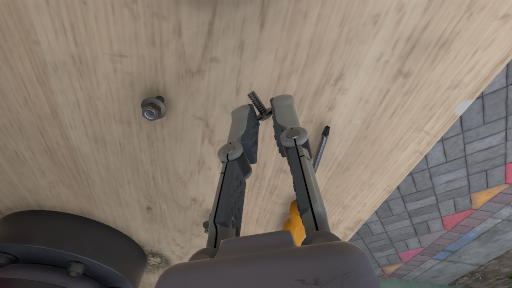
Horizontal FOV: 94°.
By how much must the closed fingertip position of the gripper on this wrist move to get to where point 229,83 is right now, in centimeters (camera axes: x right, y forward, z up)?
(-2.6, 5.9, 3.8)

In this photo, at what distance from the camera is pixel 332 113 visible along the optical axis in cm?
20.3

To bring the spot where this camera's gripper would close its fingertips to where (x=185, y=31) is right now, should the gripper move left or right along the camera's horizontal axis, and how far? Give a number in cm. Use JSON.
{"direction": "left", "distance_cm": 5.3}

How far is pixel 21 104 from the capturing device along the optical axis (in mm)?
203

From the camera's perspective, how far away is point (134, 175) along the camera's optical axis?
255 millimetres

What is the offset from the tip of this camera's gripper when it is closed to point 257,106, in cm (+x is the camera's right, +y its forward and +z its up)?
(-0.4, 0.7, 1.2)

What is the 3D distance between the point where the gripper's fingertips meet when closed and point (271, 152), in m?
0.104

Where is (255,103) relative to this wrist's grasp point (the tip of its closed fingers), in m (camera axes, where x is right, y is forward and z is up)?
(-0.005, 0.007, 0.014)

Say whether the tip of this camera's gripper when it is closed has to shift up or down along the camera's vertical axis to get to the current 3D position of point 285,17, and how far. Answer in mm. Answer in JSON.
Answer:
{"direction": "up", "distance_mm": 74}

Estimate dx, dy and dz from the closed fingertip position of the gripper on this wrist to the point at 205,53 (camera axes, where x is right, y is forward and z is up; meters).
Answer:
(-0.041, 0.044, 0.056)

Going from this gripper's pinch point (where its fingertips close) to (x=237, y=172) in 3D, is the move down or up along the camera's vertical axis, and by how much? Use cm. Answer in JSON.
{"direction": "down", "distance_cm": 2.1}

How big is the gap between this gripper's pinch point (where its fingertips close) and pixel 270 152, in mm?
104

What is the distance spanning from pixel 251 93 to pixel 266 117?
0.016 m

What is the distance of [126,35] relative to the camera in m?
0.167

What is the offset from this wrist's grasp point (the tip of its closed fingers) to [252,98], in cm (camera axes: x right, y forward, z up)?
(-0.7, 0.5, 1.6)

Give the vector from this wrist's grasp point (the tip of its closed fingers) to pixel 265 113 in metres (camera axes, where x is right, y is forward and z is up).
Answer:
(0.001, 0.007, 0.008)

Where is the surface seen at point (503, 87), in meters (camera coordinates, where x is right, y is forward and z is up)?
(1.157, 1.124, 0.264)

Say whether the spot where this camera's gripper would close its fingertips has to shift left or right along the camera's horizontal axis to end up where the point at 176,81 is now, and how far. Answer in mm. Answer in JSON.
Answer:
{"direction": "left", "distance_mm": 67}
